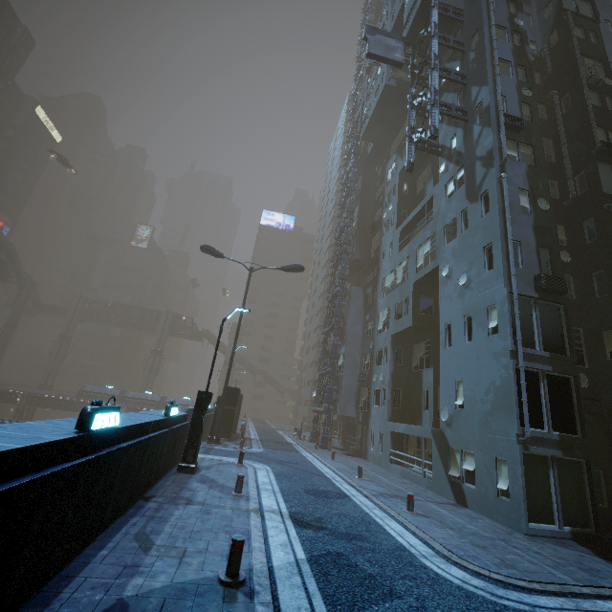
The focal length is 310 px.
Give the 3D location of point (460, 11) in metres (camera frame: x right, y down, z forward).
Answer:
(10.52, -20.03, 20.84)

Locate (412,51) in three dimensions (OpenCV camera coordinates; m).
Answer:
(7.93, -18.95, 22.75)

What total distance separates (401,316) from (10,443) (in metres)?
20.9

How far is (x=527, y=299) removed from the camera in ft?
42.3

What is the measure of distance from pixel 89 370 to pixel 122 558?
77992 mm

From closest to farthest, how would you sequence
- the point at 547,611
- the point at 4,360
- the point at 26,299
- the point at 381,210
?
1. the point at 547,611
2. the point at 381,210
3. the point at 26,299
4. the point at 4,360

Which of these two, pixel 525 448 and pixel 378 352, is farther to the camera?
pixel 378 352

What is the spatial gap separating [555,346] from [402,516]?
29.8 feet

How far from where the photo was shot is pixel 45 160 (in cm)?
6944

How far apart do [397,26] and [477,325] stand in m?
29.0

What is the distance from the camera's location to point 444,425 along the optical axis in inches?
581

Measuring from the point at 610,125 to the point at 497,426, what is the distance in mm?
18979

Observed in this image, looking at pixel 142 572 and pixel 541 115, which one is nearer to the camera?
pixel 142 572

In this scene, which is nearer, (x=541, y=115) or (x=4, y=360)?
(x=541, y=115)

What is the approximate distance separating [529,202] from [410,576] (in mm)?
15787

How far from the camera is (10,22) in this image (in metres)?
56.5

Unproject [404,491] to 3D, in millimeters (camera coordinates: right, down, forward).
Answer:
(4437, 8338, 13719)

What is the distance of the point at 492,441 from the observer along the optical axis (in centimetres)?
1177

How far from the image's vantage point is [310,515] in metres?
8.91

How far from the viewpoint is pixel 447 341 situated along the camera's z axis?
52.3 ft

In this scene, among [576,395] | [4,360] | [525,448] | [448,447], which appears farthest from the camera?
[4,360]

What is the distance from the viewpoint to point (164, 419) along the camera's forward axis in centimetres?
1005

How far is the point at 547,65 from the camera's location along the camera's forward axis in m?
20.1
